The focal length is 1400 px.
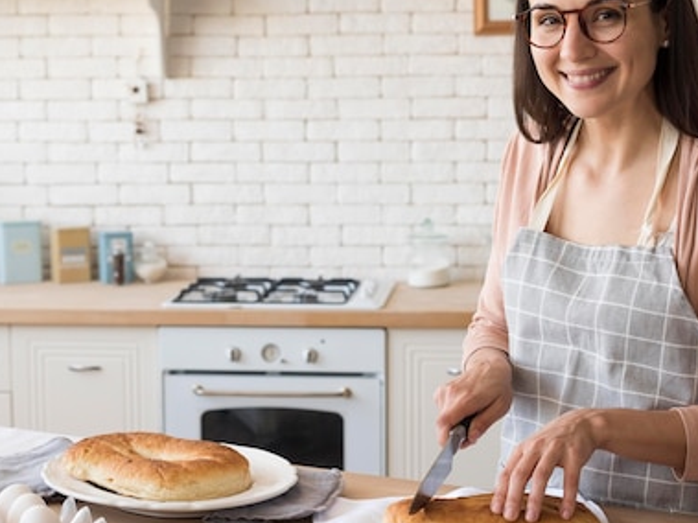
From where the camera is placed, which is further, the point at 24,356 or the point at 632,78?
the point at 24,356

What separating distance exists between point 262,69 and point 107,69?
1.67 ft

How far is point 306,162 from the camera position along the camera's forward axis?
4494mm

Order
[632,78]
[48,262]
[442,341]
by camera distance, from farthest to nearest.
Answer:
[48,262] → [442,341] → [632,78]

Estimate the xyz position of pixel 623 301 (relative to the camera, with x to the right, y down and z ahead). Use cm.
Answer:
(42, 6, 215)

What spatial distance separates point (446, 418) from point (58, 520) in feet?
1.94

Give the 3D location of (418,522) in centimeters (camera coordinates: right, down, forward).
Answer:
(9, 33, 176)

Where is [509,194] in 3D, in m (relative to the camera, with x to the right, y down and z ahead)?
(0.27, -0.11, 2.39)

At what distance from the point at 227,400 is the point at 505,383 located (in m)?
1.86

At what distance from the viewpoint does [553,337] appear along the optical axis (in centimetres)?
224

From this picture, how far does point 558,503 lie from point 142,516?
0.57 metres

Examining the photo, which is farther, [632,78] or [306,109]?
[306,109]

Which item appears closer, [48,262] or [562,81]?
[562,81]

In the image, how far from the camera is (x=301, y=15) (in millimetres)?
4424

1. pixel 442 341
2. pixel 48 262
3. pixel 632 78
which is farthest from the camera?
pixel 48 262

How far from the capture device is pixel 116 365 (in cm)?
398

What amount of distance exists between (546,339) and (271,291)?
2.00 metres

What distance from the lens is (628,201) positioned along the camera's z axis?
7.30 feet

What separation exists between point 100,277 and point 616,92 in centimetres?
264

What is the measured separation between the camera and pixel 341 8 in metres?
4.41

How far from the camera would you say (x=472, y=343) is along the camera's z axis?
238 centimetres

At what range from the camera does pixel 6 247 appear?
4.43m

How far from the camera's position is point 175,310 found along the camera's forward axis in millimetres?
3917
